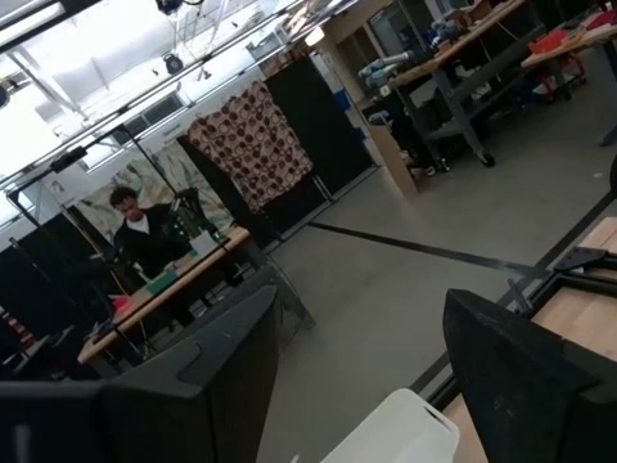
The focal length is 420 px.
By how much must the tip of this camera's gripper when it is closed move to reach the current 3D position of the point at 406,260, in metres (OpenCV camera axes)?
(0.689, 0.186, 2.832)

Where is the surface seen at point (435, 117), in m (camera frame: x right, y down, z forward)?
(1.147, -1.029, 3.705)

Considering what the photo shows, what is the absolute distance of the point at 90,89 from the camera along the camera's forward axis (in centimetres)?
451.5

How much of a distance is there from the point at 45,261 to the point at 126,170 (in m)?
1.138

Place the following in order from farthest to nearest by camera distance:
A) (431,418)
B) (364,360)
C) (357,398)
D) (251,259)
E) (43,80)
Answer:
(43,80) → (251,259) → (364,360) → (357,398) → (431,418)

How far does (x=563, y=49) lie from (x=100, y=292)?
352.1 centimetres

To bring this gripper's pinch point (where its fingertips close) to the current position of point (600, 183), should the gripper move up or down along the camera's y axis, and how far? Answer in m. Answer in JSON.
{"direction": "up", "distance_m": 0.294}

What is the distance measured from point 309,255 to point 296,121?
185.3cm

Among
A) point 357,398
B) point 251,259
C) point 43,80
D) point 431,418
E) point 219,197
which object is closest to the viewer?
point 431,418

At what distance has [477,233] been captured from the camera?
2625mm

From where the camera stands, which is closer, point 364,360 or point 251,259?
point 364,360

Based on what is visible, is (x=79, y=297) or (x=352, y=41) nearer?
(x=79, y=297)

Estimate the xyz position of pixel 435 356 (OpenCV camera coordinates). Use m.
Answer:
(0.608, 0.600, 1.952)

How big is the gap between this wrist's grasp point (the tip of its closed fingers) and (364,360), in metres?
2.296

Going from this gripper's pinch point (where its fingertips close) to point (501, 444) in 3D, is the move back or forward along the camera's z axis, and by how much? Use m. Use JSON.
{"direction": "back", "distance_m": 0.032}

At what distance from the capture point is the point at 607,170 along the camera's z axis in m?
2.315

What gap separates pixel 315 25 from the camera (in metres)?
4.865

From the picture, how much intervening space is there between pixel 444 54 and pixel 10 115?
12.633 feet

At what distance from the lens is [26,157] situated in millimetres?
4055

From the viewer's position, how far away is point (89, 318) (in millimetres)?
3212

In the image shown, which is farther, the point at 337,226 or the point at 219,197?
the point at 219,197

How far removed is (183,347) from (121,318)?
3.004m

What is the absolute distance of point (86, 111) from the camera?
4.594 meters

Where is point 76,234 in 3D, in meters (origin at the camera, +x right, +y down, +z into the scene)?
(-1.823, 0.026, 3.368)

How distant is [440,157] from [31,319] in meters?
3.631

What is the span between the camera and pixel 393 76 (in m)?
3.712

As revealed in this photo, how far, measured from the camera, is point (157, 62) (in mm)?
4741
